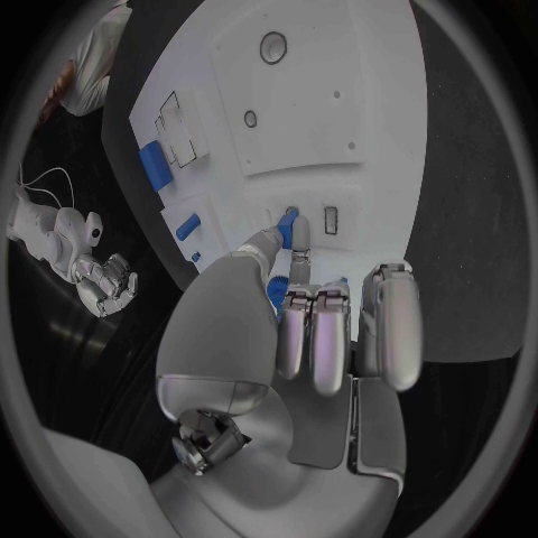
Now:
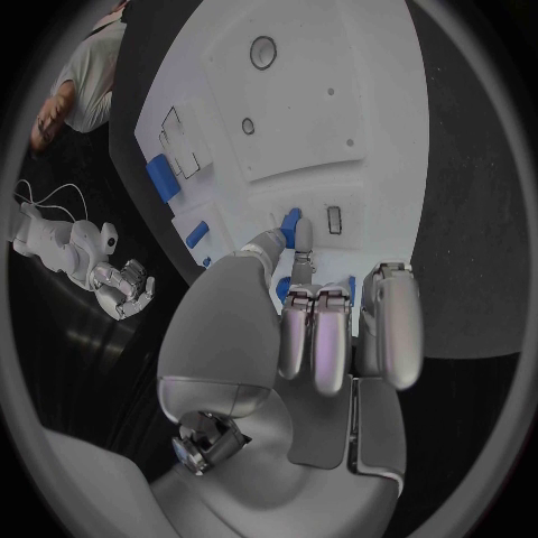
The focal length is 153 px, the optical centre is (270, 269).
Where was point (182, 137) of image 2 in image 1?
[180, 124]
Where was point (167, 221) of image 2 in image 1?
[156, 212]
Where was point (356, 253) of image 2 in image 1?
[350, 255]
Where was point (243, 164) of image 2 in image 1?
[242, 157]
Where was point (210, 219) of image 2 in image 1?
[202, 212]
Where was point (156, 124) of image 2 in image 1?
[153, 109]
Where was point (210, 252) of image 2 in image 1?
[200, 247]
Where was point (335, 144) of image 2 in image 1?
[337, 145]
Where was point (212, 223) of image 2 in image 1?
[204, 217]
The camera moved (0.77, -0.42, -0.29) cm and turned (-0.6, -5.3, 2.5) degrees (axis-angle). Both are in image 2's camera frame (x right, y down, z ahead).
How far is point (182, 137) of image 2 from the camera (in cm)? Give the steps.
Same point in image 1: (180, 124)
Lens distortion: too large to triangulate
Estimated depth ≈ 13.3 cm
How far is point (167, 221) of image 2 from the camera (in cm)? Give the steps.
Same point in image 1: (156, 212)
Lens distortion: too large to triangulate
Estimated depth ≈ 32.5 cm
